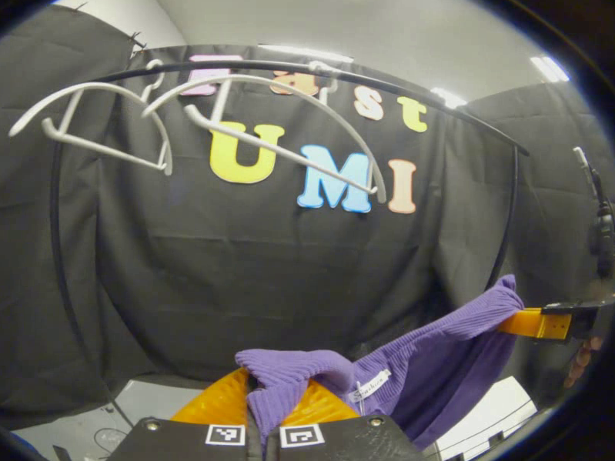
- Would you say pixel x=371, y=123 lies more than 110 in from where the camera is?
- no
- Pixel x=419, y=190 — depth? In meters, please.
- 1.243 m
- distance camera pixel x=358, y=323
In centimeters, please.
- 120.6 cm
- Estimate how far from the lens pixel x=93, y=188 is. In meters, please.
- 0.727 m
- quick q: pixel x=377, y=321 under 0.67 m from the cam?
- no
